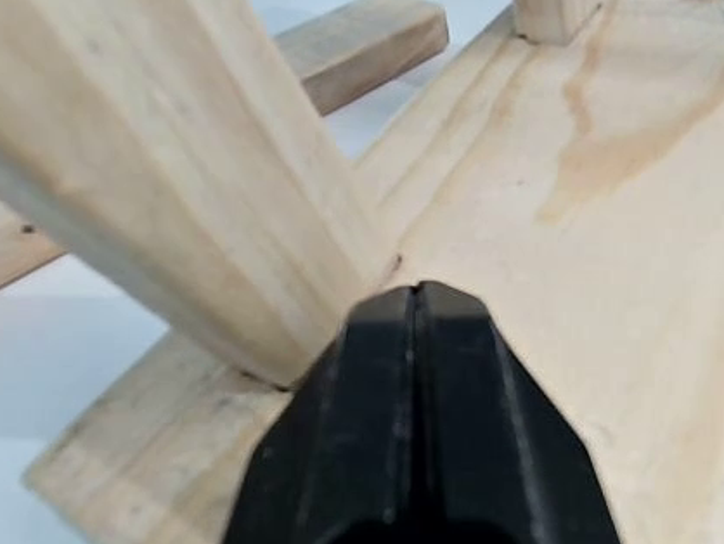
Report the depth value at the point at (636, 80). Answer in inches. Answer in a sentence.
In camera coordinates, the point at (636, 80) has a depth of 5.7 in.
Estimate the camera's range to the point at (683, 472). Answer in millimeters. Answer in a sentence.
The range from the camera to the point at (683, 472) is 76 mm.
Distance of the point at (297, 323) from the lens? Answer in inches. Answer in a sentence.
The point at (297, 323) sits 3.6 in from the camera.
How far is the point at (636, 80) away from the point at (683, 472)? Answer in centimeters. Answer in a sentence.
The actual distance between the point at (636, 80) and the point at (683, 472) is close to 11.3 cm.
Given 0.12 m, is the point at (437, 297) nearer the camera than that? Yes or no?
Yes
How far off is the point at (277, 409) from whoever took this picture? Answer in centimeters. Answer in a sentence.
In camera coordinates, the point at (277, 409) has a depth of 9.1 cm.
